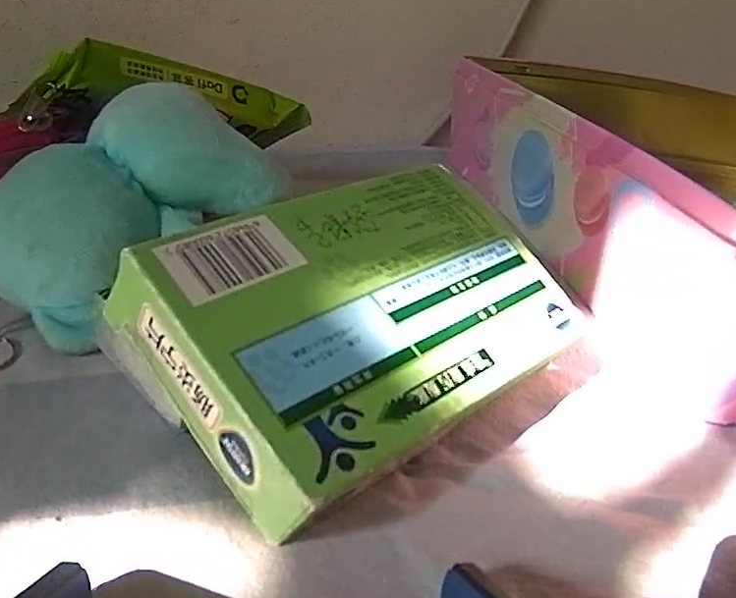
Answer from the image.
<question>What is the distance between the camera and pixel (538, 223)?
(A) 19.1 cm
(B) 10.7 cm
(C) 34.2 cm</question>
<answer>(C) 34.2 cm</answer>
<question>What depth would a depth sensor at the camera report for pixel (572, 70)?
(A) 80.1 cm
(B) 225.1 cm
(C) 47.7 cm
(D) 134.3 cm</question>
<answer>(C) 47.7 cm</answer>
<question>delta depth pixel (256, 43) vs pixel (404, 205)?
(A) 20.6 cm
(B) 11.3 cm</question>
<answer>(A) 20.6 cm</answer>
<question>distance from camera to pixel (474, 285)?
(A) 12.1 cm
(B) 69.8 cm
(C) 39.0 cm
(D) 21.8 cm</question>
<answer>(D) 21.8 cm</answer>
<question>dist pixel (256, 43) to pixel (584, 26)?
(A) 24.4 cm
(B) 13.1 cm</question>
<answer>(A) 24.4 cm</answer>
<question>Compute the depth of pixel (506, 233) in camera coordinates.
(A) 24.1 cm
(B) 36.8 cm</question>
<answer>(A) 24.1 cm</answer>
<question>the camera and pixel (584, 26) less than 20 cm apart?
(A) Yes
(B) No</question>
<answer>(B) No</answer>
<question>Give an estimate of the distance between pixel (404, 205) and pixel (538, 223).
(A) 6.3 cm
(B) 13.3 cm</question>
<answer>(B) 13.3 cm</answer>
